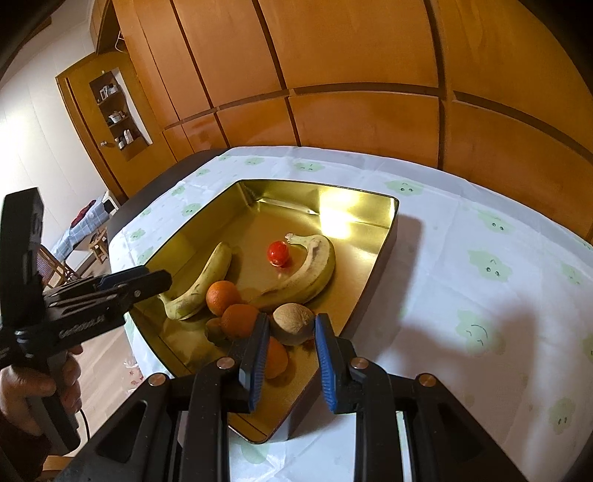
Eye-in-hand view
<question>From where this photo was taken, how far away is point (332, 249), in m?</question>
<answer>0.249 metres</answer>
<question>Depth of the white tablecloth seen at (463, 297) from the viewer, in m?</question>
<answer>0.194 metres</answer>
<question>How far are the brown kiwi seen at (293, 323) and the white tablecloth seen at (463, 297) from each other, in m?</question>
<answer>0.203 metres</answer>
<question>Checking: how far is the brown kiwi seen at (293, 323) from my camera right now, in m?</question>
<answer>0.115 metres</answer>
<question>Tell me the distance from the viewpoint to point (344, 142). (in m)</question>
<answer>0.479 metres</answer>
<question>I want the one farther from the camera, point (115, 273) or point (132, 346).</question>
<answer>point (132, 346)</answer>
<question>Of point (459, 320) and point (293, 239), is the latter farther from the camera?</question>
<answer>yes</answer>
